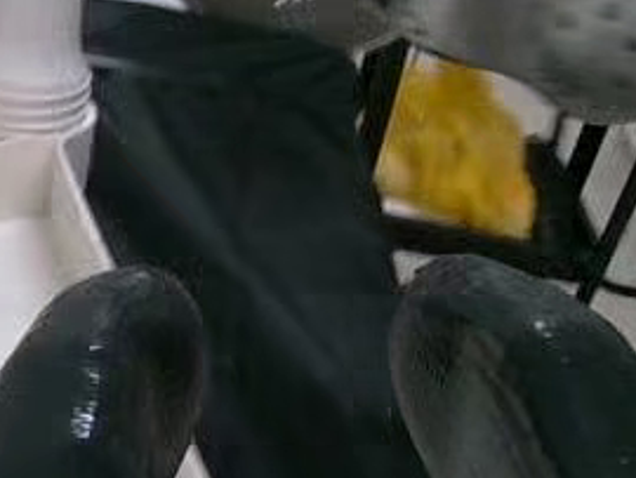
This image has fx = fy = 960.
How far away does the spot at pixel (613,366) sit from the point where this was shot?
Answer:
0.074 m
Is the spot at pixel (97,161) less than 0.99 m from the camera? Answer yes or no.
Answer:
Yes
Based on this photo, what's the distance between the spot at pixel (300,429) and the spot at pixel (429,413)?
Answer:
0.197 m
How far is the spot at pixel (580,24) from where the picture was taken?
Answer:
0.292 m
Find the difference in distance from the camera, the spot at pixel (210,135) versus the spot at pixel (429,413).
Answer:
0.368 m
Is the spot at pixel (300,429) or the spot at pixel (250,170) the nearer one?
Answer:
The spot at pixel (300,429)
